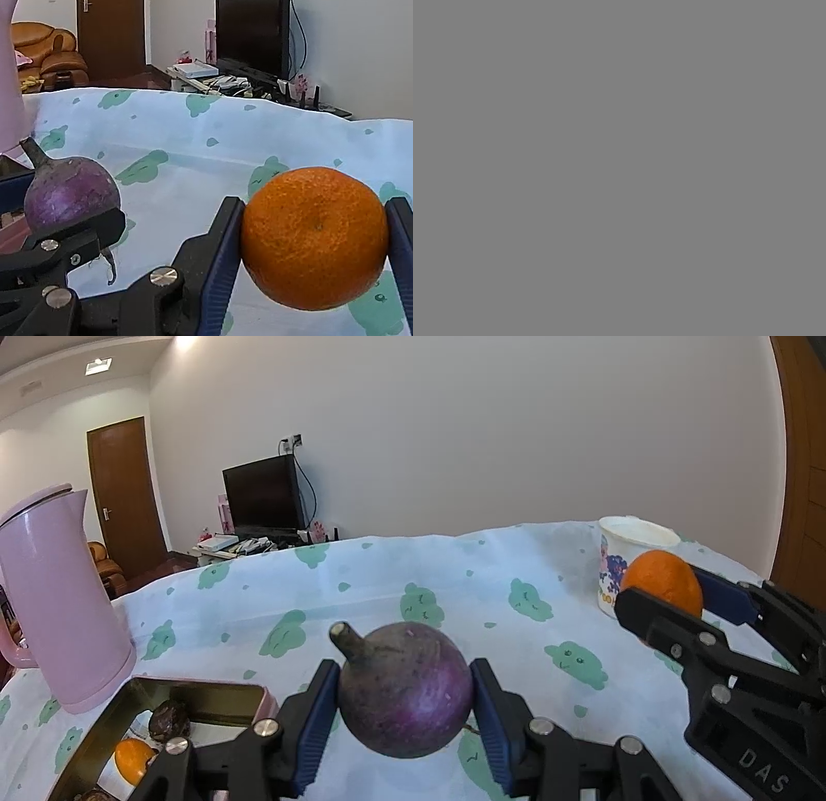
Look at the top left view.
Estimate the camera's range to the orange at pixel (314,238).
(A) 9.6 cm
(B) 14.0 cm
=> A
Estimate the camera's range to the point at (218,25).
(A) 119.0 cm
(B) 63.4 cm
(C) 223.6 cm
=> C
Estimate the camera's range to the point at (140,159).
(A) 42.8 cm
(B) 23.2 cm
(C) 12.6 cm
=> A
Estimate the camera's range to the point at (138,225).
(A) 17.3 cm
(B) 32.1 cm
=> B
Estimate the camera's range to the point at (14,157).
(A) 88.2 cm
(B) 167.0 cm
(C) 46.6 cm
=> C
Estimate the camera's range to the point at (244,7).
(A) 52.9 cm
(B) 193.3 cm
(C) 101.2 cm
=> B
